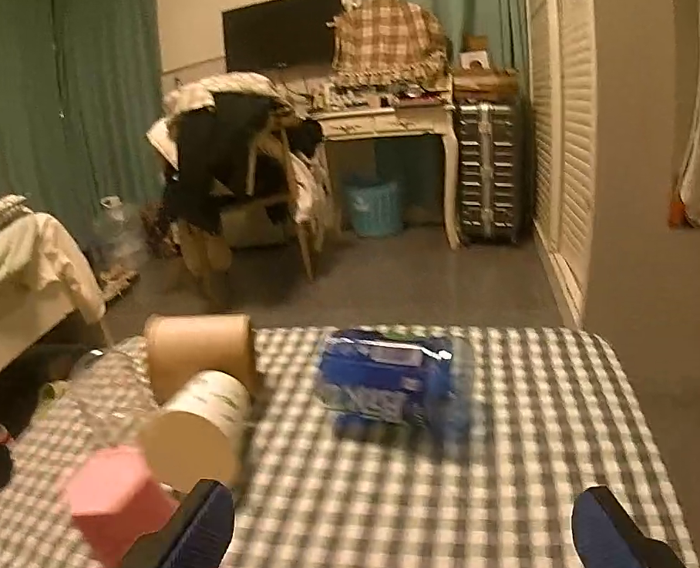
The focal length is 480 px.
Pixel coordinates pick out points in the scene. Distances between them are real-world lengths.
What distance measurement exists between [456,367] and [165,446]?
20.7cm

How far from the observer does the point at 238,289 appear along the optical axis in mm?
2096

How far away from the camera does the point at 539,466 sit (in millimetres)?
282

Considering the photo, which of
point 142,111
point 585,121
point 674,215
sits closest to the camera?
point 674,215

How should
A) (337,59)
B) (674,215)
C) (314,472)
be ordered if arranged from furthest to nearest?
(337,59)
(674,215)
(314,472)

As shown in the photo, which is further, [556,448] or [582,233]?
[582,233]

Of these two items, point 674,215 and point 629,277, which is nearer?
point 674,215

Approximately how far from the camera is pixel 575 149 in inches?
54.93

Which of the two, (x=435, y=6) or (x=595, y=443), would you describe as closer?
(x=595, y=443)

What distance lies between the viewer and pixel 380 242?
8.092ft

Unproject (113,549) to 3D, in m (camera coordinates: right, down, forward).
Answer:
(-0.117, 0.119, 0.179)

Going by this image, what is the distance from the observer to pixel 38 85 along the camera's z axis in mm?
2770

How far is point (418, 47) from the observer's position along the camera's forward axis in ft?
7.296

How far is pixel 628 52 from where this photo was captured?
0.846 m

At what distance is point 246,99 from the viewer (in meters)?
1.601

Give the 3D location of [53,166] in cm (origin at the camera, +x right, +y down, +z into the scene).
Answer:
(-226.4, -97.4, 305.0)

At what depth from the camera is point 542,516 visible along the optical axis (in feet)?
0.797

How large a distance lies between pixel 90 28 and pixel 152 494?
12.690 feet

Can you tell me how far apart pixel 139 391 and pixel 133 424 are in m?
0.033

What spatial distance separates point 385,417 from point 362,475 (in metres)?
0.048

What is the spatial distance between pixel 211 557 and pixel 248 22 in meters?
2.927

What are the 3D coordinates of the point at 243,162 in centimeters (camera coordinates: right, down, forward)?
(-36.5, -41.8, 155.6)

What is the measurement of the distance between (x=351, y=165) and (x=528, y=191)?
1.005 metres
